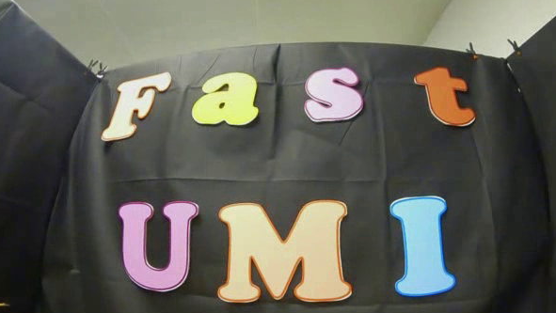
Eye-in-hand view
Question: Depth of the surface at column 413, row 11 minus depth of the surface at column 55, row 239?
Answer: 143.4 cm

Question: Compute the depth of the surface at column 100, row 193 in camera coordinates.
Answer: 85.9 cm

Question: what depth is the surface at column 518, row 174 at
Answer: 69.8 cm

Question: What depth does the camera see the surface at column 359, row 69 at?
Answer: 103.5 cm

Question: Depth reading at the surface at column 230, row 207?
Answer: 78.8 cm

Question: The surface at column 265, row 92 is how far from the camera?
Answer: 101.9 cm

